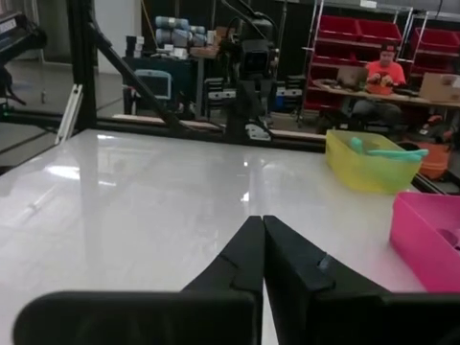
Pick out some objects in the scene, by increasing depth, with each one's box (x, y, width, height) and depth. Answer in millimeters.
yellow plastic bin: [326, 130, 95, 64]; 546 mm
teal plastic utensil: [350, 137, 14, 17]; 553 mm
laptop: [336, 66, 32, 21]; 3226 mm
red storage bin: [304, 89, 39, 21]; 3869 mm
red storage bin: [357, 19, 45, 25]; 3947 mm
red storage bin: [318, 15, 43, 26]; 3982 mm
red storage bin: [411, 54, 41, 20]; 4017 mm
red storage bin: [353, 47, 27, 16]; 4039 mm
red storage bin: [312, 44, 44, 21]; 4156 mm

